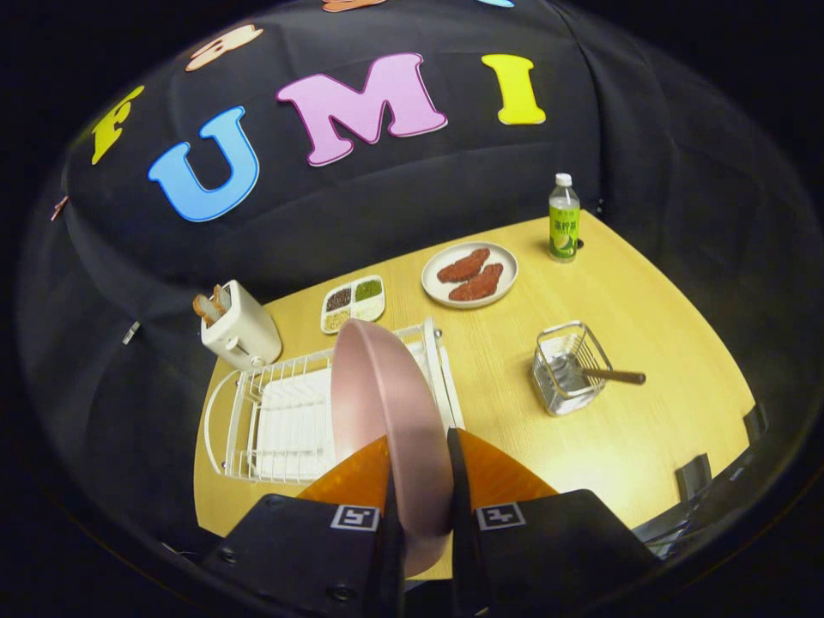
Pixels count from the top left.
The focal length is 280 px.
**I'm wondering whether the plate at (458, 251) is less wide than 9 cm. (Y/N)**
N

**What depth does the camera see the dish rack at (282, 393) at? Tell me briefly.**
About 46.9 cm.

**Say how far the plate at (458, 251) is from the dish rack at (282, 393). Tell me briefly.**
Estimated: 50.6 cm.

